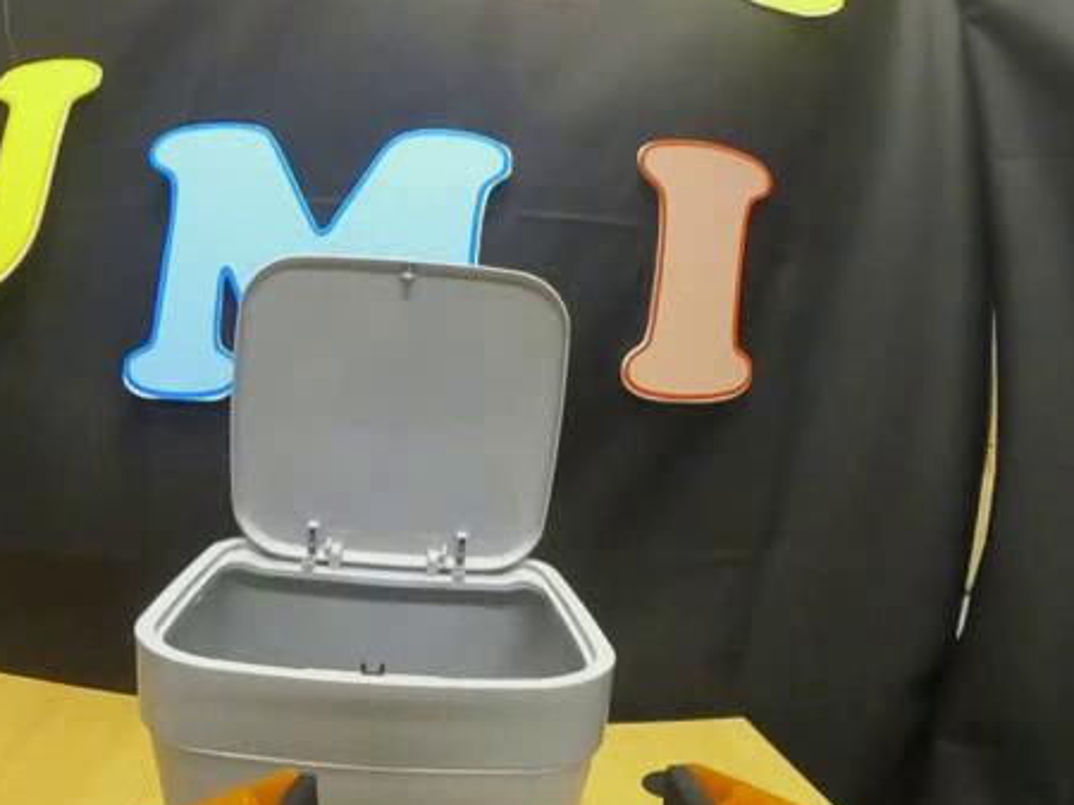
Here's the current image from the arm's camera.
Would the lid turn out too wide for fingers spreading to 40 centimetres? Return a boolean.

False

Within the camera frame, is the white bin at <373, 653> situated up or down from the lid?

Down.

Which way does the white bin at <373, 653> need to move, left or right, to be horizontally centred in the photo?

Right.

